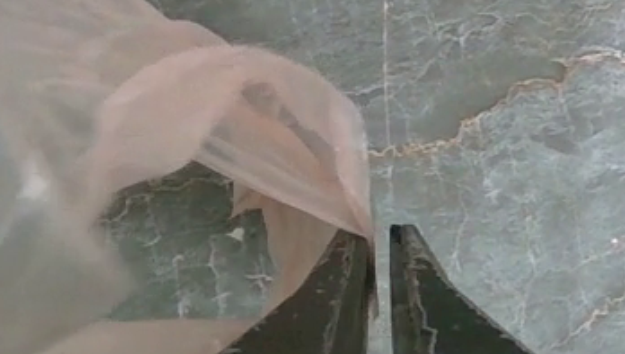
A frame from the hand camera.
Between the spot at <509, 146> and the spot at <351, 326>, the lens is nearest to the spot at <351, 326>.
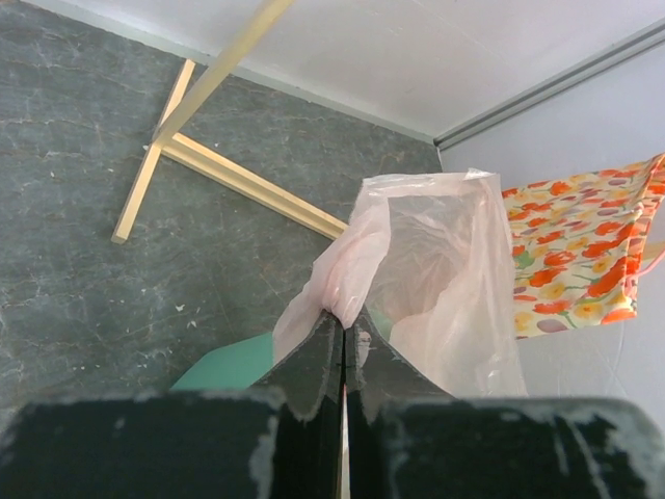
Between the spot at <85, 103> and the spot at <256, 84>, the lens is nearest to the spot at <85, 103>.
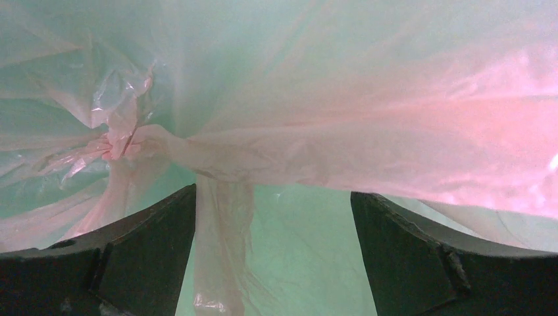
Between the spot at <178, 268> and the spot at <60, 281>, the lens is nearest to the spot at <60, 281>.
